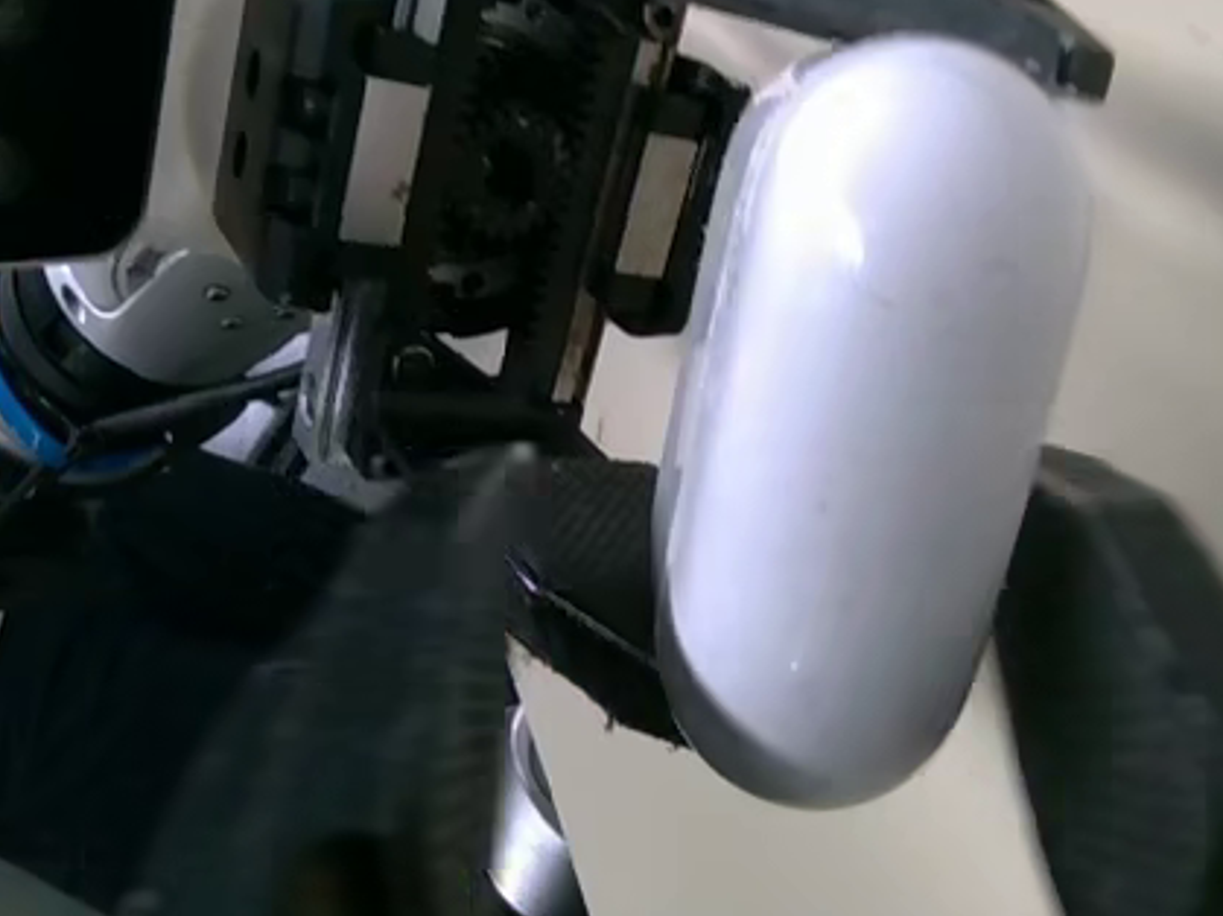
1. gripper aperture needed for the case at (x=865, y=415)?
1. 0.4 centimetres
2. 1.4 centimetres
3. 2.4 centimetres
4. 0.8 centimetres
3
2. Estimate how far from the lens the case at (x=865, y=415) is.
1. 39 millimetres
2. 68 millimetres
2
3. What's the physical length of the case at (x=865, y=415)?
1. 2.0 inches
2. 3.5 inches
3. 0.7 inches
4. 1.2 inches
1
